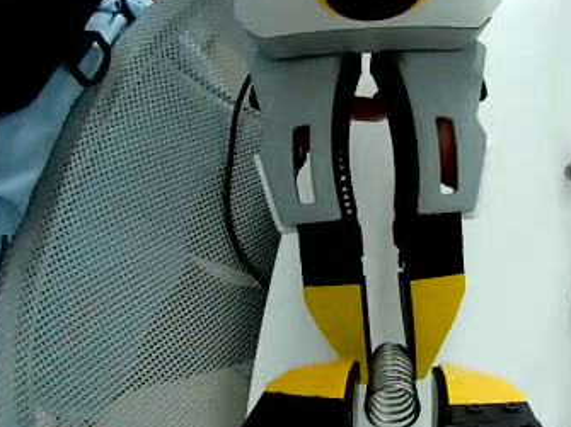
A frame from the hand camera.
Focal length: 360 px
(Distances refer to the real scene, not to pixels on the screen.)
Going straight from pixel 133,390 to pixel 360,334 covers 191 millimeters.
Comparing pixel 133,390 and pixel 570,426, the smaller distance from the camera belongs to pixel 570,426.
The distance from the camera to pixel 87,179 is 217 millimeters.
The distance from pixel 496,307 to pixel 220,307 is 197 millimeters.
